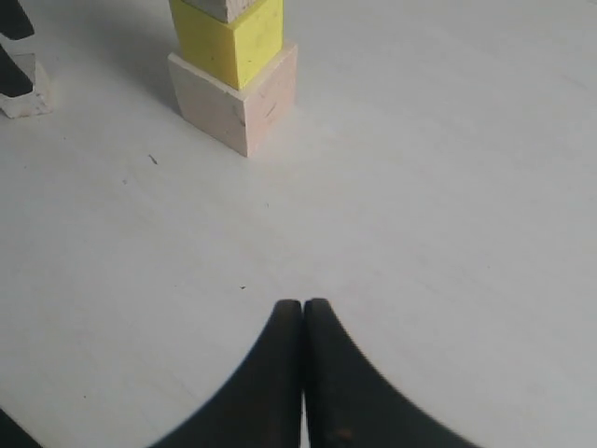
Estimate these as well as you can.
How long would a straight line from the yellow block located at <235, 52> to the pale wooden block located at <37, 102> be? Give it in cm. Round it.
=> 22 cm
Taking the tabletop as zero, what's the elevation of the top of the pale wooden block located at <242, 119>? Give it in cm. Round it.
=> 8 cm
